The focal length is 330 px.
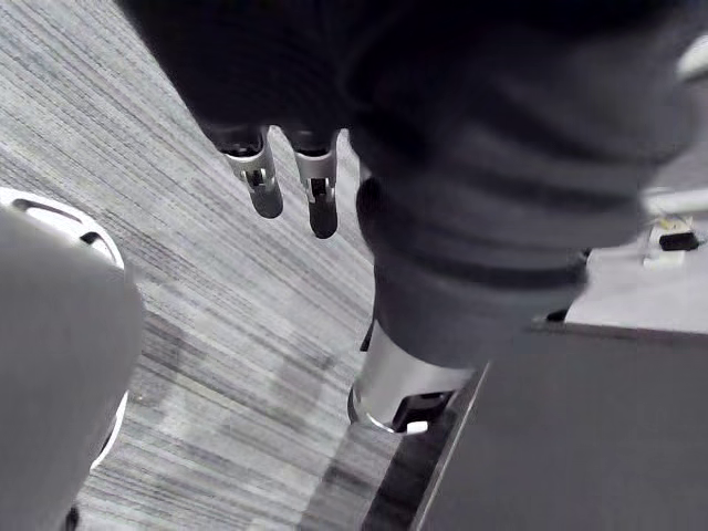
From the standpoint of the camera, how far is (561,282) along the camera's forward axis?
0.07m

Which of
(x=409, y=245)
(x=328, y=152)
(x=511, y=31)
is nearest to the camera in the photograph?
(x=511, y=31)

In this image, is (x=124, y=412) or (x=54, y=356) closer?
(x=54, y=356)

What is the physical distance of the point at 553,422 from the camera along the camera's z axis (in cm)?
42.5

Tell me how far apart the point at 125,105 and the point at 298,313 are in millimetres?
406

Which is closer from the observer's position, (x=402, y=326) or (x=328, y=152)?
(x=402, y=326)

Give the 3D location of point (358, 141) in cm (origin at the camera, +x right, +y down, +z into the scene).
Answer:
(-0.1, -2.8, 6.8)

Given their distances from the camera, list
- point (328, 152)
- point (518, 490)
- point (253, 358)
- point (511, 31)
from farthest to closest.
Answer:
point (253, 358)
point (518, 490)
point (328, 152)
point (511, 31)

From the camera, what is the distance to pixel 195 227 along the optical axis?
52.9 cm

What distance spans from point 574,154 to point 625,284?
108.4 centimetres

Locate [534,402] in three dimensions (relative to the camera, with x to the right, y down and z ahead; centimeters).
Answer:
(22.8, 16.4, 45.7)

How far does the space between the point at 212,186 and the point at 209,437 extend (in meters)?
0.41

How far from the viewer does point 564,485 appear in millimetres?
377

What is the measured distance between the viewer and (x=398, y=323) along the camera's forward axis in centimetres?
9.1

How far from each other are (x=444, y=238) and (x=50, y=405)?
171 mm

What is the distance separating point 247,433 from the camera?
1.918 ft

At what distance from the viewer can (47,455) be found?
5.45 inches

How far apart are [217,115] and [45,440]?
0.15 meters

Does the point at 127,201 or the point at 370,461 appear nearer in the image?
the point at 127,201

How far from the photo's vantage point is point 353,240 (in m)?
0.68

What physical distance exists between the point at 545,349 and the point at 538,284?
490mm

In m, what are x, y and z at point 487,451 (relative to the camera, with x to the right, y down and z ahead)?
(0.166, 0.234, 0.462)

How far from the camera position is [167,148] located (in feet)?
1.66
